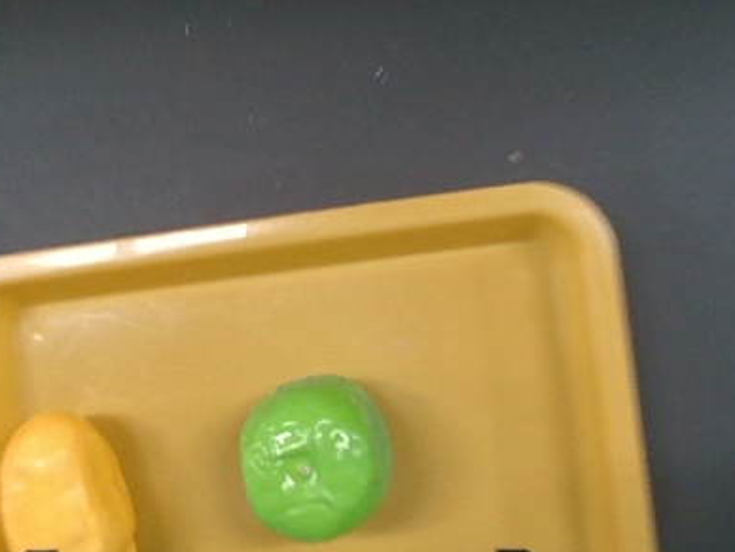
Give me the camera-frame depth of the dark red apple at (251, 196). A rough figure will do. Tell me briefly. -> I can't see the dark red apple here.
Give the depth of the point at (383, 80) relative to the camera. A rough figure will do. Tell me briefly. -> Estimated at 0.38 metres.
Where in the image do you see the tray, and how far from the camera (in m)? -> (268, 238), 0.35 metres
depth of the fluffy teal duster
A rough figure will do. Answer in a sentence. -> I can't tell, because I don't see any fluffy teal duster.
